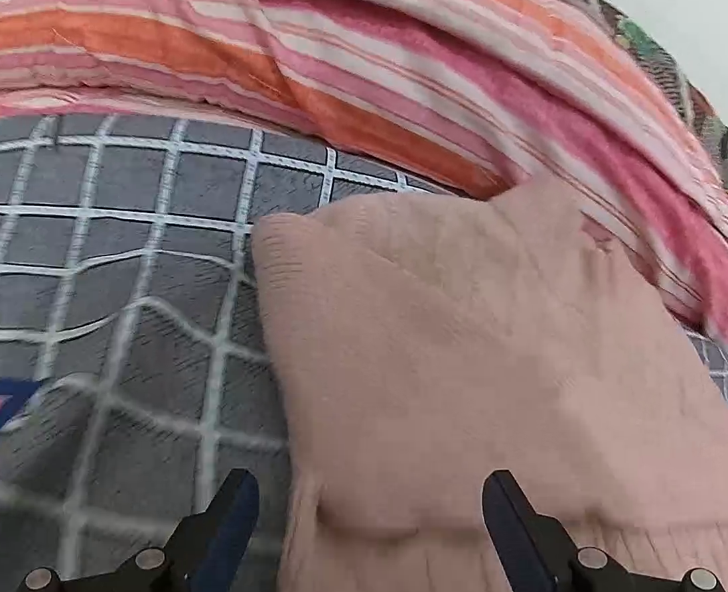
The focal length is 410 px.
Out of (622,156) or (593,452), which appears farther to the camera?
(622,156)

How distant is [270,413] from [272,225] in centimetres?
8.2

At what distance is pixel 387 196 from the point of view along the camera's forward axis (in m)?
0.22

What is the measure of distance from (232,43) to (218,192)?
12.3cm

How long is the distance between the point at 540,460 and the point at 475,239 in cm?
12.3

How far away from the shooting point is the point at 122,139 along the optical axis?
0.18m

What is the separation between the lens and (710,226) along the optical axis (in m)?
0.29

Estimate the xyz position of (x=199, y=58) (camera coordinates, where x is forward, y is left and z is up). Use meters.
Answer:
(0.232, 0.109, 0.167)

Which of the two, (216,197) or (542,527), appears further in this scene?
(216,197)

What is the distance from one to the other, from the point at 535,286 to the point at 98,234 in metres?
0.24

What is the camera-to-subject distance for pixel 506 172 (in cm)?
27.8

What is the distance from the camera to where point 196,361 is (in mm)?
143

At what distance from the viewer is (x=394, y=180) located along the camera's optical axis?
22.9cm

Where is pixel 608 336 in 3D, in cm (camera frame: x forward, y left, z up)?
(24.6, -16.7, -2.2)

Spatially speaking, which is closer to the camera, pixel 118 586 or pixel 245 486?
pixel 118 586

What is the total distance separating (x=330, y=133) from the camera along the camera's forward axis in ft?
0.86

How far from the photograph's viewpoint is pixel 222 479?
0.12 meters

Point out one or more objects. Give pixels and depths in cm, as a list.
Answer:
- grey checked bedspread (110, 281): 14.7 cm
